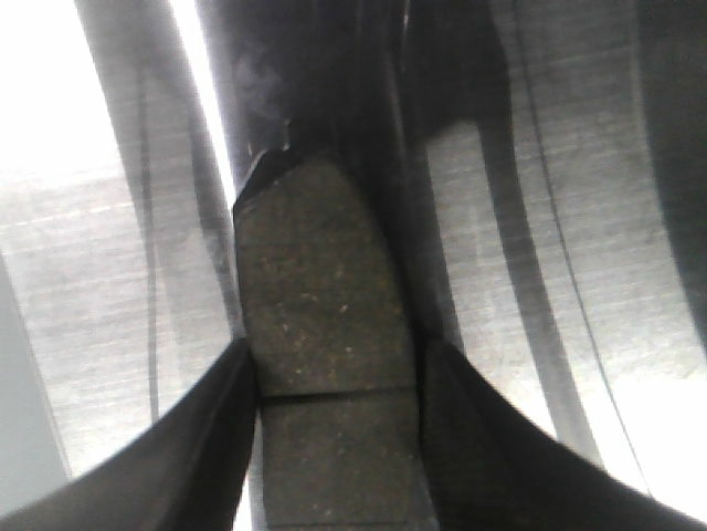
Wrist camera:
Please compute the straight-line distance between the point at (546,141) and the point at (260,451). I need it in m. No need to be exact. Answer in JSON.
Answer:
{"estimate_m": 0.09}
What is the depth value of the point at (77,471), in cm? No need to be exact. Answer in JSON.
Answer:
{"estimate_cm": 13}
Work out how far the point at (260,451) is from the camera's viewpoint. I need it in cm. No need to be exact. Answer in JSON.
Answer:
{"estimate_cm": 12}
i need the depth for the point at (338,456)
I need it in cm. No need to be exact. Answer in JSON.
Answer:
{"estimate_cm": 11}
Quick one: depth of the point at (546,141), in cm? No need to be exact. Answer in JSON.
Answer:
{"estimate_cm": 11}
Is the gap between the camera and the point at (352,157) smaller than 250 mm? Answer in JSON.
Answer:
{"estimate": true}
